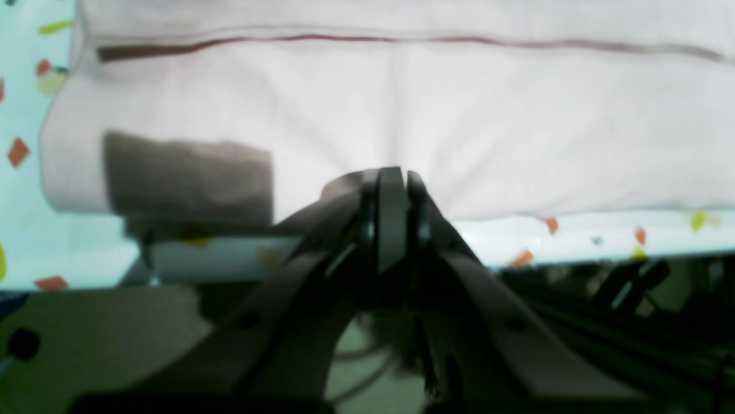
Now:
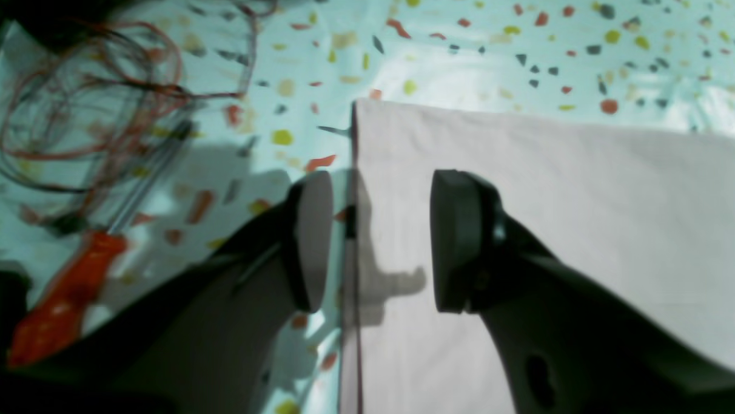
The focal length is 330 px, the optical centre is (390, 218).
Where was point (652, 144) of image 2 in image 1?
out of view
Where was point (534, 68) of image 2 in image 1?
out of view
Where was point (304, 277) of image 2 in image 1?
on the gripper
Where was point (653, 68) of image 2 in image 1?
out of view
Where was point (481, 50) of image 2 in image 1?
out of view
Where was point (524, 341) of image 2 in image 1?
on the gripper
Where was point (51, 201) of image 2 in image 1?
out of view
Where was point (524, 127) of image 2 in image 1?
out of view
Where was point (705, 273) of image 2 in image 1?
out of view
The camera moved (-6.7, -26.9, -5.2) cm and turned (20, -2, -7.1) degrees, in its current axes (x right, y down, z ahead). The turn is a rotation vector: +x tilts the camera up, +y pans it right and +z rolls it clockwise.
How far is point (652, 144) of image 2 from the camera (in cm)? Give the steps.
Same point in image 1: out of view, so can't triangulate
Estimated depth ≈ 22.4 cm
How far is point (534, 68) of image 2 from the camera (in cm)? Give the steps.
Same point in image 1: out of view, so can't triangulate
Estimated depth ≈ 22.9 cm
